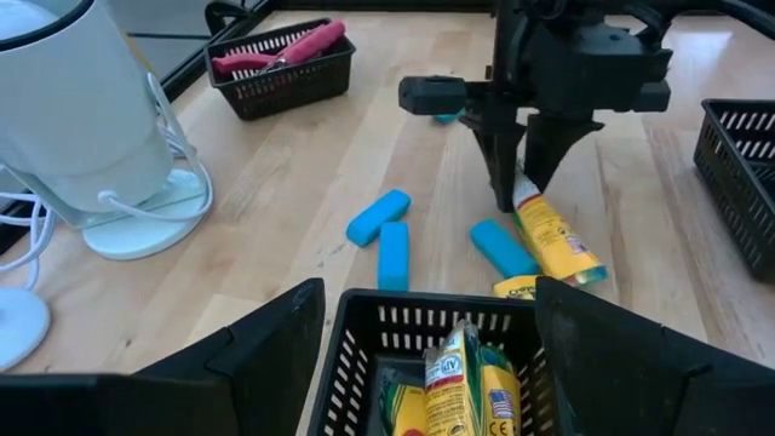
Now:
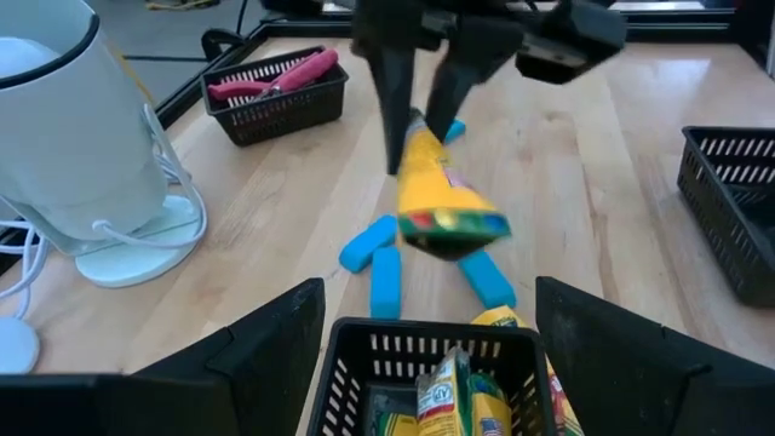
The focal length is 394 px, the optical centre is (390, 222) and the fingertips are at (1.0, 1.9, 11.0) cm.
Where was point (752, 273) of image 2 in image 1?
[769, 249]
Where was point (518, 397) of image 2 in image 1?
[527, 370]
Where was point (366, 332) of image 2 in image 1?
[374, 304]
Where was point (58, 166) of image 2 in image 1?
[61, 135]
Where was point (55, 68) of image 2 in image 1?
[54, 31]
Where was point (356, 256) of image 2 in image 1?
[363, 230]
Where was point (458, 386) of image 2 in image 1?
[467, 359]
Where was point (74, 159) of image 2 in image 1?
[77, 128]
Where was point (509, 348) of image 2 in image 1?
[519, 321]
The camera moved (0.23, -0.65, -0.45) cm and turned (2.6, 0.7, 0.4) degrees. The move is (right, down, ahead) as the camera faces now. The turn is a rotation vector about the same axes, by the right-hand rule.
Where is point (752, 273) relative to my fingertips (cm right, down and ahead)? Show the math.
Match in image 1: (769, 249)
Lens distortion: small
Without the rotation = (769, 249) rotated by (-2.6, -0.7, -0.4) degrees = (762, 264)
Disparity in x = 762 - 752 = 10 px
Pixels from centre = 762 - 390 = 372 px
Depth = (focal length * move right - pixels from centre * move ahead) / disparity = (394 * 0.23 - 372 * (-0.45)) / 10 = (90.62 - (-167.4)) / 10 = 258.02 / 10 = 25.8 cm
Right of the camera: about 24.1 cm
Down from the camera: about 3.4 cm
From the fingertips = (right, down, depth) - fingertips = (24.1, 3.4, 25.8) - (1.0, 1.9, 11.0) = (23.1, 1.5, 14.8) cm
Between the fingers? no
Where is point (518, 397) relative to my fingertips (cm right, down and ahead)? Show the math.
Match in image 1: (527, 370)
Lens distortion: small
Without the rotation = (527, 370) rotated by (-2.6, -0.7, -0.4) degrees = (525, 389)
Disparity in y = 389 - 397 = -8 px, too small to triangulate
Estimated depth: about 21.7 cm
Right of the camera: about 7.1 cm
Down from the camera: about 9.8 cm
From the fingertips = (right, down, depth) - fingertips = (7.1, 9.8, 21.7) - (1.0, 1.9, 11.0) = (6.1, 7.9, 10.7) cm
Between the fingers? no
